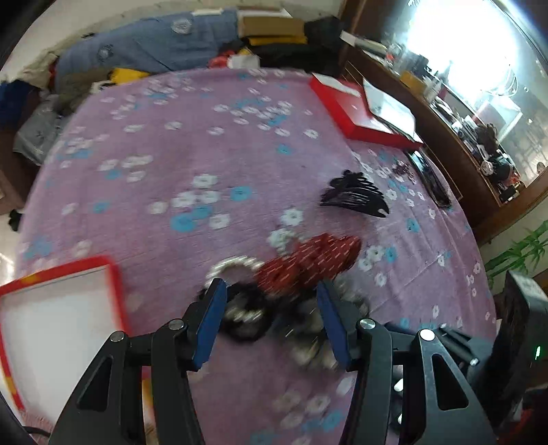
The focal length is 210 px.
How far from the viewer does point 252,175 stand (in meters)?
0.27

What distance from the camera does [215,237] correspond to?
0.727 ft

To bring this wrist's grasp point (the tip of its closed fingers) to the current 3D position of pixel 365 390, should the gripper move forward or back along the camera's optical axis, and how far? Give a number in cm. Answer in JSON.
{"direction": "back", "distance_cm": 8.8}

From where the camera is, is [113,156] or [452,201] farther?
[452,201]

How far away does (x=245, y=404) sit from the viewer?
14.8 cm

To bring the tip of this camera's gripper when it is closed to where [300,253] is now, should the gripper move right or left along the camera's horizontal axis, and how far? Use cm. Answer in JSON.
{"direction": "right", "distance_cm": 2.3}

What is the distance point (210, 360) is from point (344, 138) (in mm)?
403

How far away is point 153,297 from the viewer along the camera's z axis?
17.8cm

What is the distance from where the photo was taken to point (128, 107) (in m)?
0.30

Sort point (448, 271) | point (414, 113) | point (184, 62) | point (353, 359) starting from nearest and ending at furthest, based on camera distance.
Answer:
point (353, 359), point (448, 271), point (414, 113), point (184, 62)

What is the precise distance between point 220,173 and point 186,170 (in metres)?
0.05

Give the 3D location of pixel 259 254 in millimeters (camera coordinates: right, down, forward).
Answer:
(-14, 28, 222)

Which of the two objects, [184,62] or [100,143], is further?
[184,62]

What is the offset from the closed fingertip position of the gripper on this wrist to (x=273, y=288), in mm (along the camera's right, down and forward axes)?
(1, 11, 25)

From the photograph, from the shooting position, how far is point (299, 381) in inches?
6.59

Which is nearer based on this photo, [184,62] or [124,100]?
[124,100]

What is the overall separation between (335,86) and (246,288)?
0.49 metres

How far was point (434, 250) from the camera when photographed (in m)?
0.28

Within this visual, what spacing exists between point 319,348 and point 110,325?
0.668 ft

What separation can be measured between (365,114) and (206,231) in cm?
39.1

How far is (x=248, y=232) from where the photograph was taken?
23.2 cm

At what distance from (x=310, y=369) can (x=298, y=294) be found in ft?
0.30

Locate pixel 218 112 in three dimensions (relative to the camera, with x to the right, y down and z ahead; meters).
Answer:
(-0.096, -0.208, 0.326)

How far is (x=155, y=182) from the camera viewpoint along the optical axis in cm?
23.7

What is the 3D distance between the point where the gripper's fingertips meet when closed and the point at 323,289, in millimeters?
36

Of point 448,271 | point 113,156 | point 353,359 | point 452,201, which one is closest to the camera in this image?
point 353,359

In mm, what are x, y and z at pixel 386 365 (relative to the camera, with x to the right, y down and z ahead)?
(37, 44, 51)
